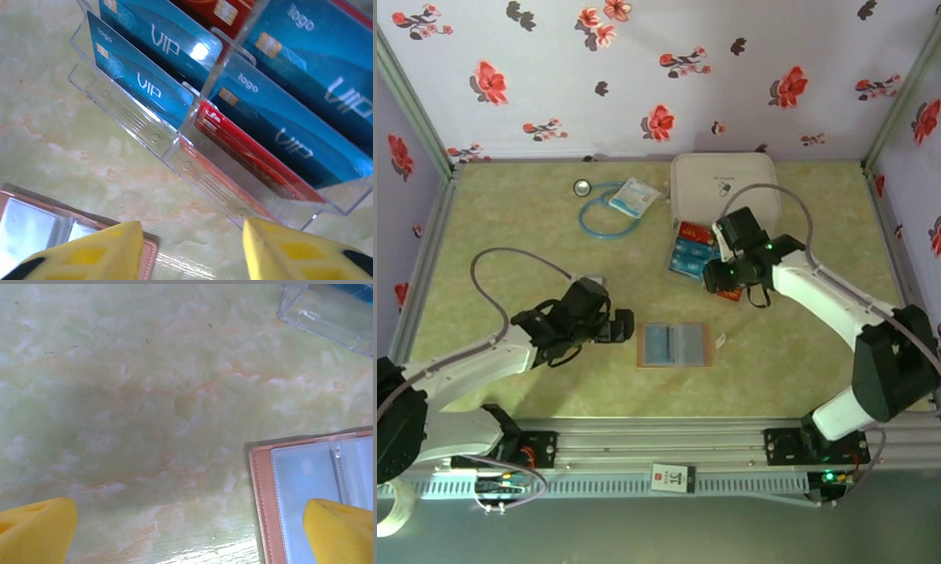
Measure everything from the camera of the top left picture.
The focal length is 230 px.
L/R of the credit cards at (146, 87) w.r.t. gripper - left
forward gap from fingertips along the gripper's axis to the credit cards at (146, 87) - 9.0 cm
